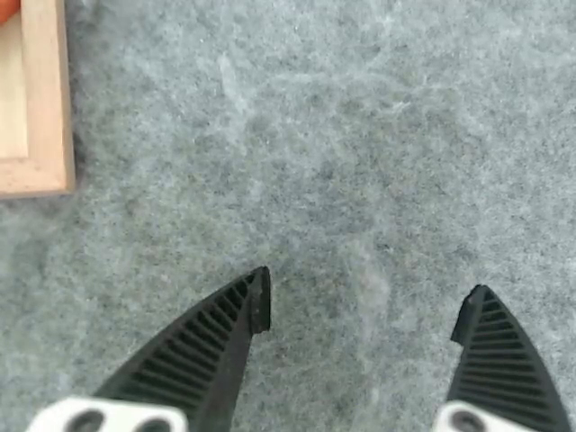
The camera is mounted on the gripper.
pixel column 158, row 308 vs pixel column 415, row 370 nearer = pixel column 158, row 308
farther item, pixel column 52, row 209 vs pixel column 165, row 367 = pixel column 52, row 209
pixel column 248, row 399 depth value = 134 millimetres
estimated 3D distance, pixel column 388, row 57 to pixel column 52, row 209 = 134 millimetres
